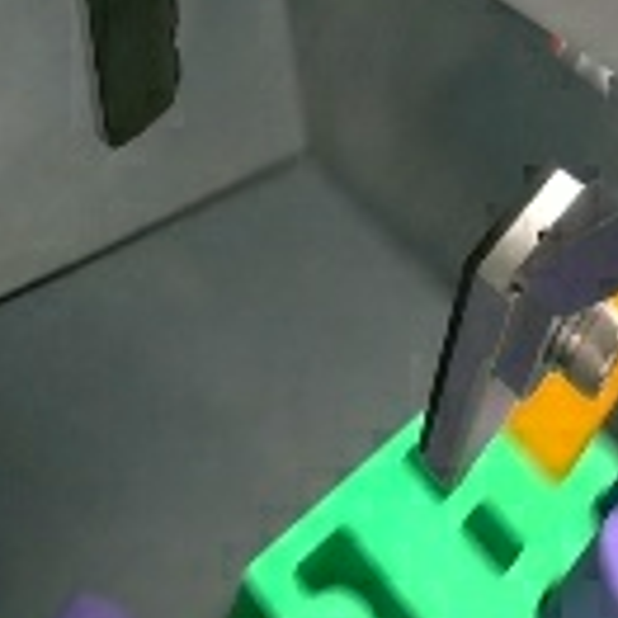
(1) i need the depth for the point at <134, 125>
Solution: 16.0 cm
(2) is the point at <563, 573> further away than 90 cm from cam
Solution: no
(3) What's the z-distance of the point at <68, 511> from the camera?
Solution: 35.8 cm
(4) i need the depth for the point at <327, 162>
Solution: 62.0 cm
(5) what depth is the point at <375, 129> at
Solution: 59.1 cm
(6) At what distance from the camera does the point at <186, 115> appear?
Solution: 53.1 cm
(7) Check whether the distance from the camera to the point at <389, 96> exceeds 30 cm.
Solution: yes
